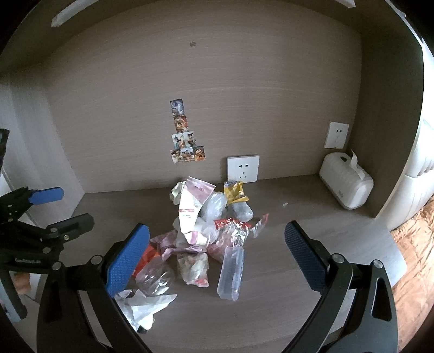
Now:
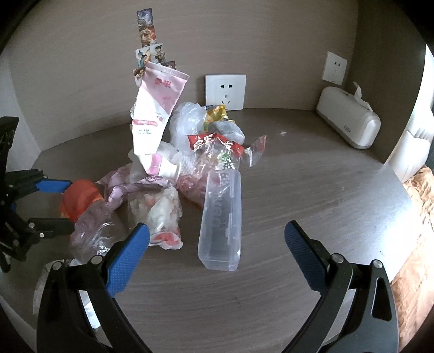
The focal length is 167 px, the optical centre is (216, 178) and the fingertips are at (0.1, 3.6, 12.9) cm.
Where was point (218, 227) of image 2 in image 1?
[229, 277]
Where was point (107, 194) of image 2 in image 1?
[159, 250]
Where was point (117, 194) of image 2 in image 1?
[167, 252]
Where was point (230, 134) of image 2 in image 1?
[242, 215]
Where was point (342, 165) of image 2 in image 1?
[331, 228]
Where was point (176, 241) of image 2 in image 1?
[205, 283]
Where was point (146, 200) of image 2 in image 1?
[189, 260]
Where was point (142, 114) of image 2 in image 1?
[185, 206]
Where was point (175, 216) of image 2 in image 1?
[205, 269]
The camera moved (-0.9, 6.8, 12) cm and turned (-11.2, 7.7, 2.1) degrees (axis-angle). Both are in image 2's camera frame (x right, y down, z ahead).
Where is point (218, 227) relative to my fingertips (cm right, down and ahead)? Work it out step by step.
Same point in image 1: (229, 277)
Lens distortion: too large to triangulate
Depth ≈ 12.2 cm
Right of the camera = (x - centre x) × depth / focal length = (218 - 216) × 12.2 / 167 = 0.1 cm
Down from the camera = (y - centre y) × depth / focal length = (227 - 178) × 12.2 / 167 = 3.6 cm
Offset = (right, down, depth) - fingertips = (0.1, 3.6, 12.2) - (0.1, 3.6, 12.9) = (0.0, 0.0, -0.7) cm
Is that point where the fingertips would close? yes
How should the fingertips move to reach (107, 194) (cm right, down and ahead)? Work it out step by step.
Same point in image 1: (159, 250)
Lens distortion: too large to triangulate
Depth ≈ 17.7 cm
Right of the camera ≈ -13.7 cm
Down from the camera ≈ 2.0 cm
Offset = (right, down, depth) - fingertips = (-13.7, 2.0, 17.7) - (0.1, 3.6, 12.9) = (-13.8, -1.6, 4.8) cm
Is that point where the fingertips would close? no
